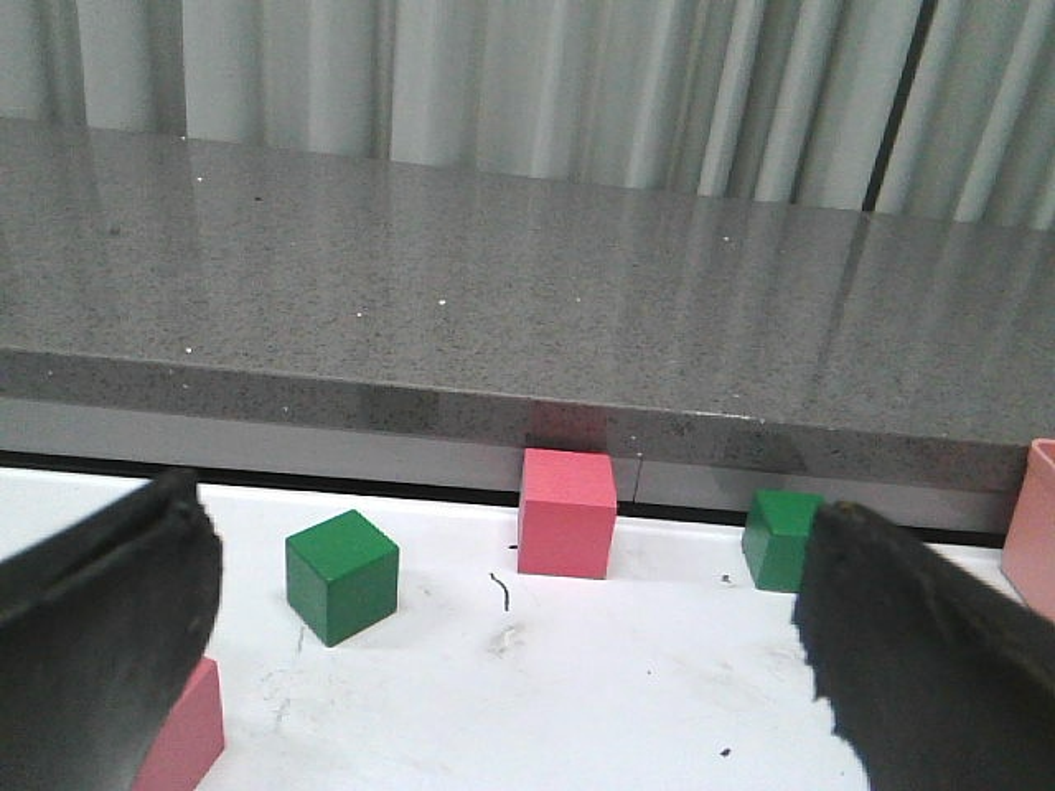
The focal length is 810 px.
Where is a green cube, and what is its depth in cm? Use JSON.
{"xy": [342, 564], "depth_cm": 45.7}
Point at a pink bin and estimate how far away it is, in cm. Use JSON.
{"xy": [1027, 564], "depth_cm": 55.2}
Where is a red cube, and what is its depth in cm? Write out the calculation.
Position in the image: (569, 486)
Opposite edges: (562, 576), (571, 452)
Size in pixels = sqrt((571 - 562)**2 + (576 - 452)**2) = 124 px
Real size ~ 8.2 cm
Distance from the camera = focal length * real size / size in pixels = 810 * 8.2 / 124 = 53.6 cm
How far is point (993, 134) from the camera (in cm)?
109.8
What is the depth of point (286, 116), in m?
1.131
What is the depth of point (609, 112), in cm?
112.9
